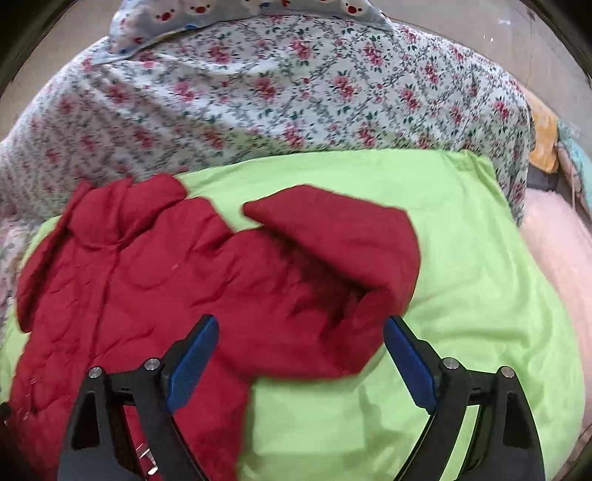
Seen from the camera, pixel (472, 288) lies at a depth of 23 centimeters.
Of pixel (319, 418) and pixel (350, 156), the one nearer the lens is pixel (319, 418).
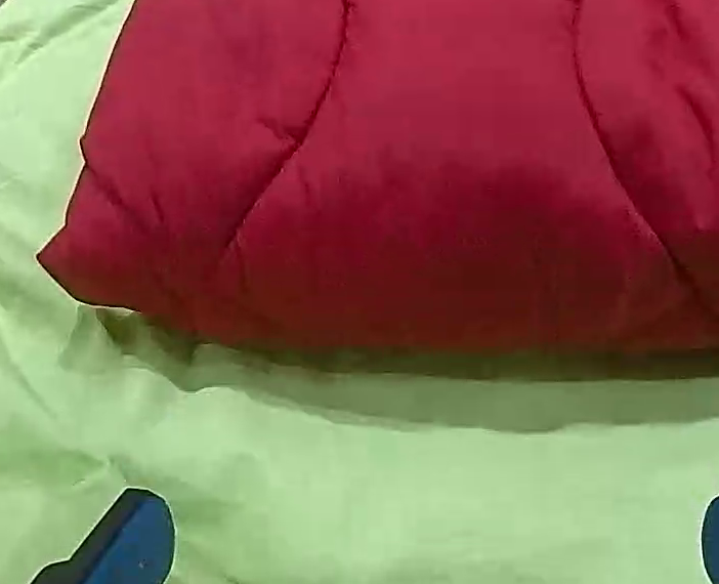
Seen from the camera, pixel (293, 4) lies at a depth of 16 centimeters.
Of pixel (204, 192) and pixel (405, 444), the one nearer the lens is pixel (204, 192).
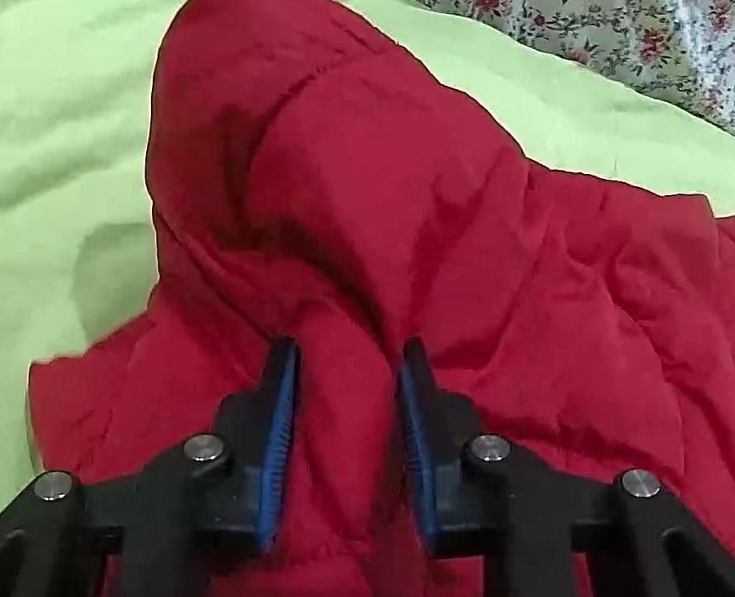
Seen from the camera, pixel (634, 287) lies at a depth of 17 centimeters.
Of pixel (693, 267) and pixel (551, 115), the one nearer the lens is pixel (693, 267).
